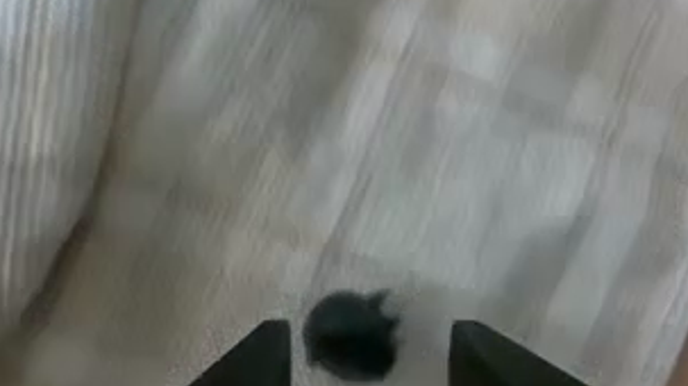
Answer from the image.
Question: the dark berry, width
Tell me briefly.
Answer: Looks like 0.6 inches.

Question: Compute the depth of the dark berry in camera coordinates. Answer in a sentence.
Answer: Its depth is about 4.6 inches.

